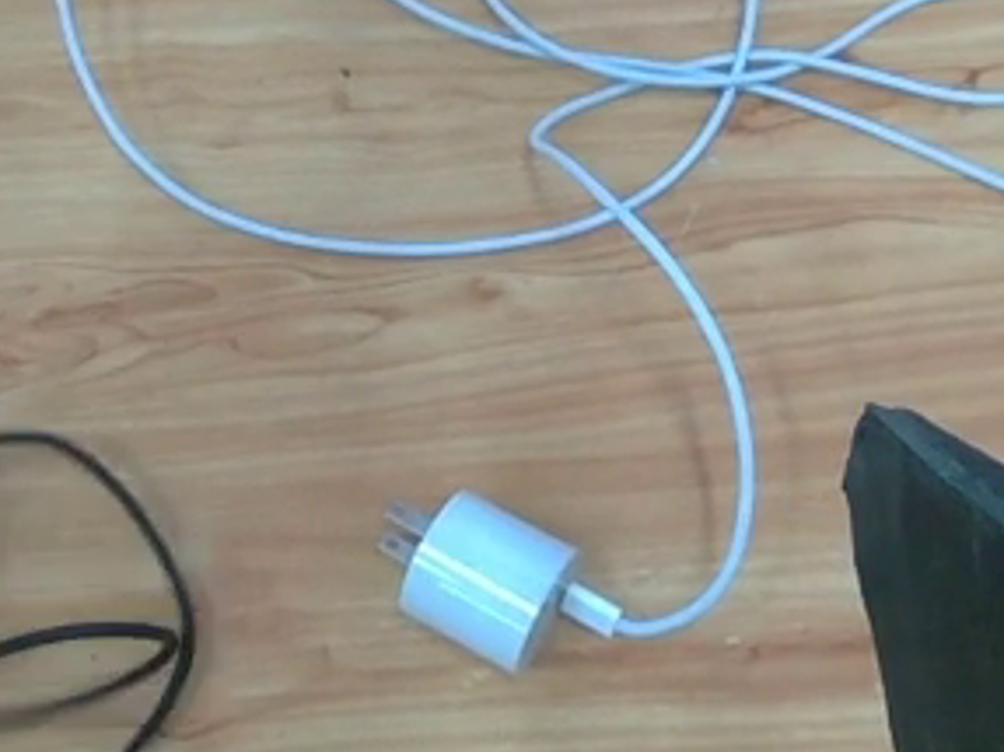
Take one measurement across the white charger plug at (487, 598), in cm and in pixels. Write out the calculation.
Real size ≈ 3.2 cm
Edge pixels: (463, 642), (528, 526)
Size in pixels = sqrt((528 - 463)^2 + (642 - 526)^2) = 133 px
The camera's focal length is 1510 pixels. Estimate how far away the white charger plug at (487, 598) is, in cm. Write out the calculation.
Depth = focal length * real size / size in pixels = 1510 * 3.2 / 133 = 36.3 cm
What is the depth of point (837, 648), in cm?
38.7
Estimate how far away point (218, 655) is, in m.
0.39
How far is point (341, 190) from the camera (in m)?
0.47
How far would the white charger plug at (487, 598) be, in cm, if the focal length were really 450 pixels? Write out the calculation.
Depth = focal length * real size / size in pixels = 450 * 3.2 / 133 = 10.8 cm
